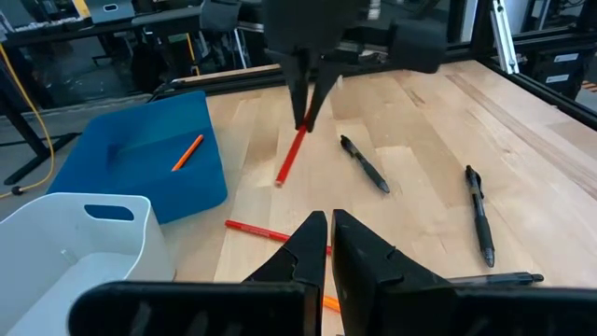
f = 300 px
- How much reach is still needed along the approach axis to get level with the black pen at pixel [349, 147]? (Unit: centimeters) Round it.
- About 31 centimeters
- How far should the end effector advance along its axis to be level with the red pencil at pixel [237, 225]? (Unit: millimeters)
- About 193 millimeters
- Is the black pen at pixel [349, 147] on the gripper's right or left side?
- Right
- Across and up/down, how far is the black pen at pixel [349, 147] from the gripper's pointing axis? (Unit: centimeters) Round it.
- Right: 6 centimeters, down: 6 centimeters
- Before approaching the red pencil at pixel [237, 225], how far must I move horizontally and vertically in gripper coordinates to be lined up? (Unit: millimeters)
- Left: 81 millimeters, down: 113 millimeters
